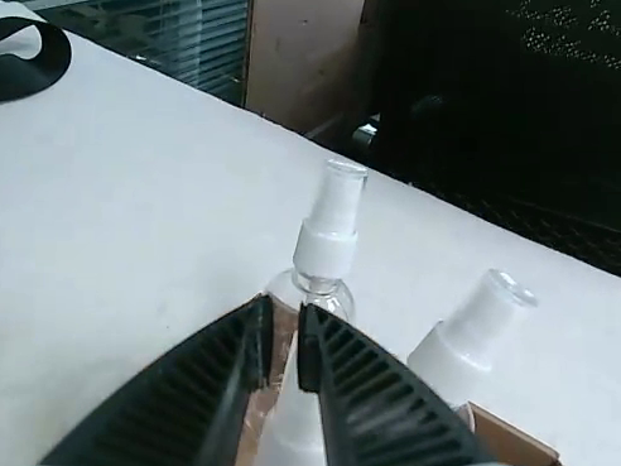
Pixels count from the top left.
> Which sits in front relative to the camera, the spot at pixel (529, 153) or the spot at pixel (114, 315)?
the spot at pixel (114, 315)
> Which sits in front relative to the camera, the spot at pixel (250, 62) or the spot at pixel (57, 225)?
the spot at pixel (57, 225)
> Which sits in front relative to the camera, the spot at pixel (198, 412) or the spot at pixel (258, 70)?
the spot at pixel (198, 412)
